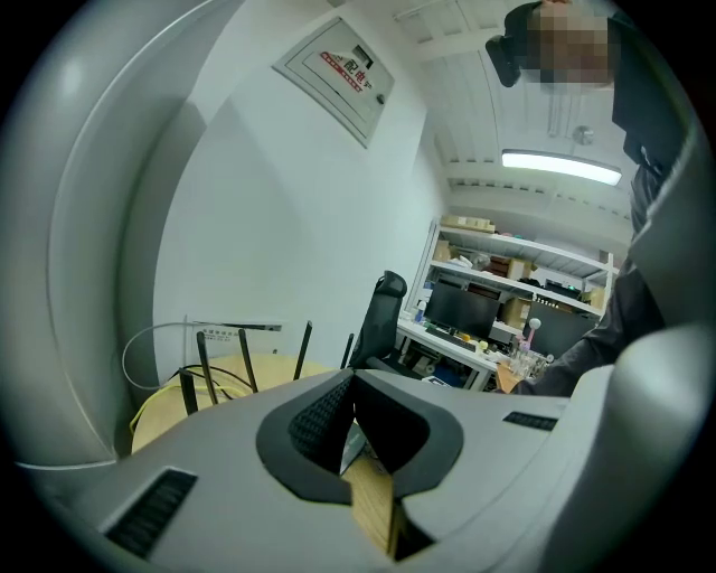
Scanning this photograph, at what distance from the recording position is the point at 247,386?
337 mm

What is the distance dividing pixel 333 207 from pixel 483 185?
2.692 metres

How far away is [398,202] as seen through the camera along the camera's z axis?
2.906 feet

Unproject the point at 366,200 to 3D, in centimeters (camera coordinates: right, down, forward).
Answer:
(5.4, -36.6, 70.8)

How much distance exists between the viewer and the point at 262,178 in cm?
39.6

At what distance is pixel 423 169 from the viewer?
1443 mm

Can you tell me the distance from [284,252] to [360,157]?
50.6 centimetres

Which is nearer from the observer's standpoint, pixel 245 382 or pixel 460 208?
pixel 245 382

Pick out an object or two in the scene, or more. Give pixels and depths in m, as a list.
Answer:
- antennas (248,364): 0.225 m

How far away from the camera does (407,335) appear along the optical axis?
4.430ft

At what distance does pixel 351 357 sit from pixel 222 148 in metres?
1.146

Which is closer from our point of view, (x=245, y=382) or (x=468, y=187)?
(x=245, y=382)

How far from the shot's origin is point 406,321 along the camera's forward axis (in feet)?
5.085

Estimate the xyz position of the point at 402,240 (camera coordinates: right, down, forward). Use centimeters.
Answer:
(43.0, -38.3, 145.6)

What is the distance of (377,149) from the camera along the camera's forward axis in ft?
2.168

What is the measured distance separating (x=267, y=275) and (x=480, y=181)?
2955mm

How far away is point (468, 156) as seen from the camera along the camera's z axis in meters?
1.606
